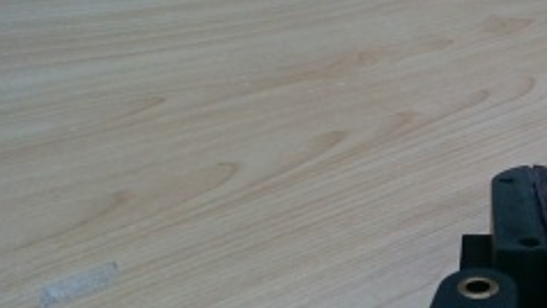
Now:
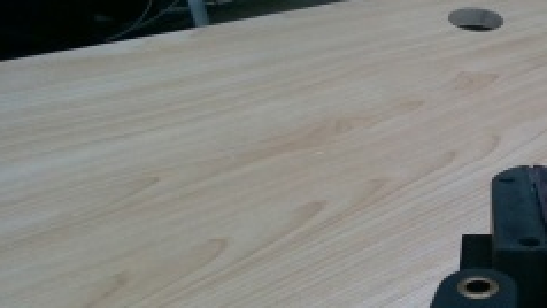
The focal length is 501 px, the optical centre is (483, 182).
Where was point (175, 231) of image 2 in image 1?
[182, 151]
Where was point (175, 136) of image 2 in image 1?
[184, 59]
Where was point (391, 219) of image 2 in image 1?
[420, 153]
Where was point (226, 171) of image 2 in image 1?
[239, 95]
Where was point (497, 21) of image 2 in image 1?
out of view
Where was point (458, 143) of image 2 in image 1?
[491, 83]
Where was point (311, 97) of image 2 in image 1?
[332, 29]
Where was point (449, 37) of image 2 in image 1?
out of view
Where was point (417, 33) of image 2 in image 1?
out of view
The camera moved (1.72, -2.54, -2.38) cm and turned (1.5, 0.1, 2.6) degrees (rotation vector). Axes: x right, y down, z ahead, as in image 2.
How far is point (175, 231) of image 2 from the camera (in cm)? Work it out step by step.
Match in image 1: (182, 151)
Lens distortion: small
Without the rotation = (182, 151) rotated by (-1.5, -0.1, -2.6) degrees = (180, 178)
Shift in y = 178 - 231 = -53 px
Pixels from centre = 178 - 182 = -4 px
Depth = (focal length * move down - pixels from centre * move ahead) / shift = (501 * (-2.54) - (-4) * (-2.38)) / (-53) = (-1272.54 - 9.52) / (-53) = -1282.06 / (-53) = 24.2 cm
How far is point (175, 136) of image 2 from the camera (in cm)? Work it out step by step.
Match in image 1: (184, 59)
Lens distortion: small
Without the rotation = (184, 59) rotated by (-1.5, -0.1, -2.6) degrees = (180, 86)
Shift in y = 86 - 136 = -50 px
Pixels from centre = 86 - 182 = -96 px
Depth = (focal length * move down - pixels from centre * move ahead) / shift = (501 * (-2.54) - (-96) * (-2.38)) / (-50) = (-1272.54 - 228.48) / (-50) = -1501.02 / (-50) = 30.0 cm
